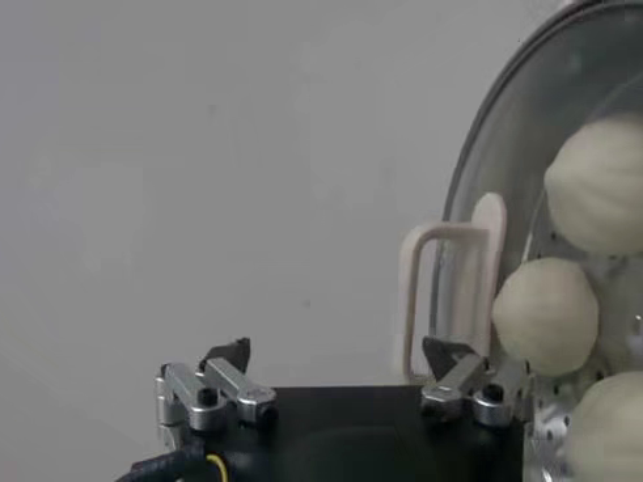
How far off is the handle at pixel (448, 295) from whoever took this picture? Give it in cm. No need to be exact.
34 cm.
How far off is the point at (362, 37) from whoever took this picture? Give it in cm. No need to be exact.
53 cm.
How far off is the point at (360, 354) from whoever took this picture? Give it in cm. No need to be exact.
53 cm.
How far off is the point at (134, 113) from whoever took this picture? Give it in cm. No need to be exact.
52 cm.
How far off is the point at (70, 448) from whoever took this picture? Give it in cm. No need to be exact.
52 cm.
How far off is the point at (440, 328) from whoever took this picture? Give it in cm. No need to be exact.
34 cm.
